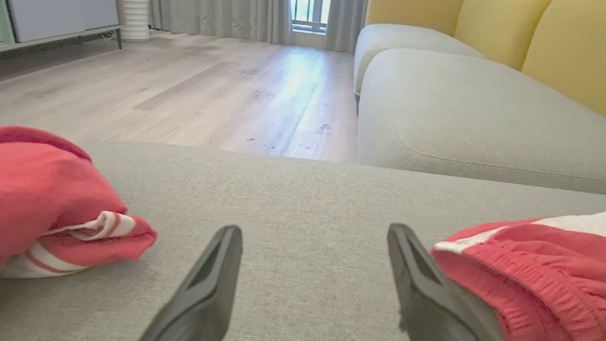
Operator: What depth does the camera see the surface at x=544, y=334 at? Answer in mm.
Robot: around 183 millimeters
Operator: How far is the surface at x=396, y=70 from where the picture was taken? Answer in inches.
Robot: around 43.7 inches
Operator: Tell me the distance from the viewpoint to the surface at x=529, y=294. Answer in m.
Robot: around 0.191 meters
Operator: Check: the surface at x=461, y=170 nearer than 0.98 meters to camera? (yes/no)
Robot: yes
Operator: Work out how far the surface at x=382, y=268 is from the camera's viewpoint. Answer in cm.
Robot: around 24.9 centimeters
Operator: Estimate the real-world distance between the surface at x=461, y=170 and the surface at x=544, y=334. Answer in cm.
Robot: around 42.2 centimeters
